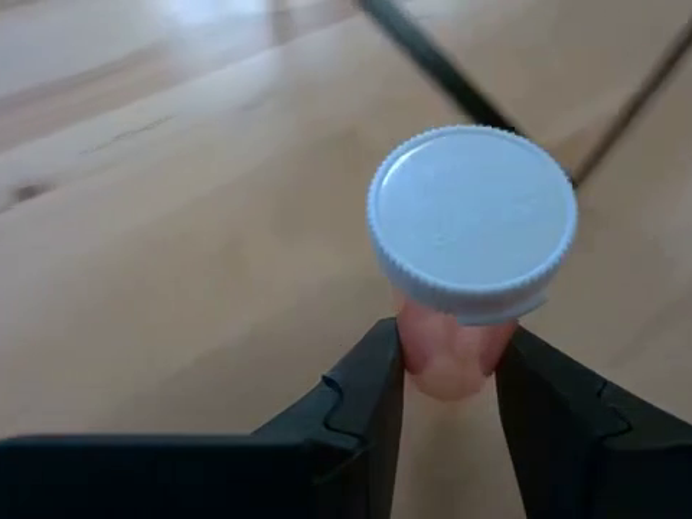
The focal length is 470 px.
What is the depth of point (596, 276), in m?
0.142
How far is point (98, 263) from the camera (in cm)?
12.4
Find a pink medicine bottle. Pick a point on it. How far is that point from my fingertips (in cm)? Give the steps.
Where the fingertips would meet: pixel (457, 344), depth ~ 11.0 cm
Pink medicine bottle: pixel (470, 201), depth ~ 5.8 cm
Forward = object depth - fingertip depth = 5.8 - 11.0 = -5.2 cm
Right of the fingertips ~ -0.3 cm
Down from the fingertips ~ -2.7 cm
Total distance = sqrt(forward**2 + right**2 + down**2) = sqrt((-5.2)**2 + (-0.3)**2 + (-2.7)**2) = 5.9 cm
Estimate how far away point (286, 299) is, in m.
0.126
